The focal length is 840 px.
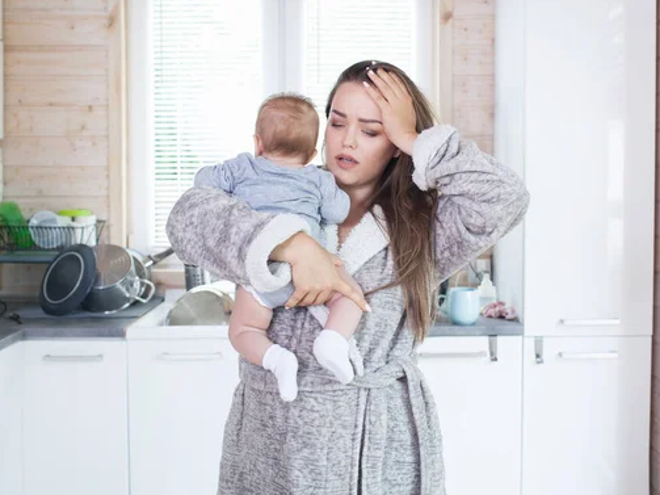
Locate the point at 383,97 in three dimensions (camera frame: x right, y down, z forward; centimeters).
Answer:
(9, -26, 147)

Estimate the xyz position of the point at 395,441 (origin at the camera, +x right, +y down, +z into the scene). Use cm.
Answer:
(11, 34, 146)

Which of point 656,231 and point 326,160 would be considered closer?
point 326,160

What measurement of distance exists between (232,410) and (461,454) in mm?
1454

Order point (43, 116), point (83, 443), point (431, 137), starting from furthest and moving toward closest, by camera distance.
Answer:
point (43, 116) → point (83, 443) → point (431, 137)

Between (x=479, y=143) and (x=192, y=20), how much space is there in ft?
3.94

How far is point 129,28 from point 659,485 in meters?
2.52

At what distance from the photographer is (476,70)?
3.19 metres

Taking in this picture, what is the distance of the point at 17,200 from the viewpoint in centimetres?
320

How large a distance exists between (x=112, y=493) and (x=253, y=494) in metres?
1.44

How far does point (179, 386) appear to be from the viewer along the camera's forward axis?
2.68 metres

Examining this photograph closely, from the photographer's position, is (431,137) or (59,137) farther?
(59,137)

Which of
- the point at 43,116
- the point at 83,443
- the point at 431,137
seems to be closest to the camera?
the point at 431,137

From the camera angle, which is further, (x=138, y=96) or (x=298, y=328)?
(x=138, y=96)

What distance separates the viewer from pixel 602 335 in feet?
9.03

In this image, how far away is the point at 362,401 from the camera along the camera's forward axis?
143cm

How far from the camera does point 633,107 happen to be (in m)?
2.71

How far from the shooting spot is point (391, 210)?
151 centimetres

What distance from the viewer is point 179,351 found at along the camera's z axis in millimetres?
2678

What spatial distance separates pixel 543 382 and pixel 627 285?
42cm

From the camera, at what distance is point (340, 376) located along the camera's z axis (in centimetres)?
135

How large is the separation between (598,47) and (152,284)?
1.77 m

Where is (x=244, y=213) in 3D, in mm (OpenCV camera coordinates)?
(-135, -54, 1330)
